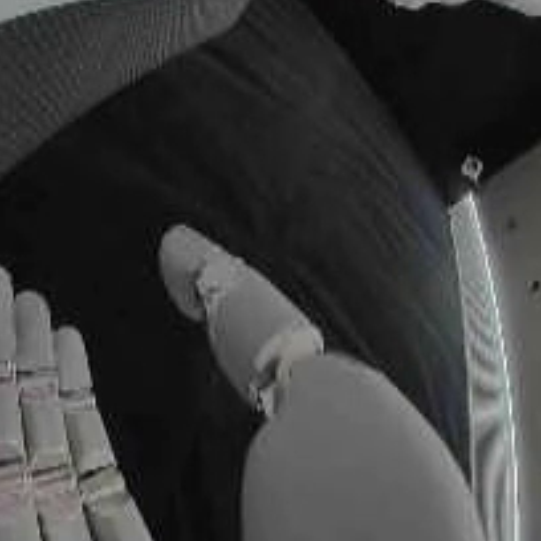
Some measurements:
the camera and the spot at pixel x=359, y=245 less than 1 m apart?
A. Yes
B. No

B.

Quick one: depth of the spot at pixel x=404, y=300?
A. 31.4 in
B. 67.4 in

B.

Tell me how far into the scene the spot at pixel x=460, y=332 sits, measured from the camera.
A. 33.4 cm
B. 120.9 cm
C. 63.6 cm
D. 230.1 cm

D.

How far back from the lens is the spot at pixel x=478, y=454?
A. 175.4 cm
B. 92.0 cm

A.

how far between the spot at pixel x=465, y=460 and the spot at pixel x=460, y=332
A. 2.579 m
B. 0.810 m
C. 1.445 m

B.

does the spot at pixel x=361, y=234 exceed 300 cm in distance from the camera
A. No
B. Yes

A.

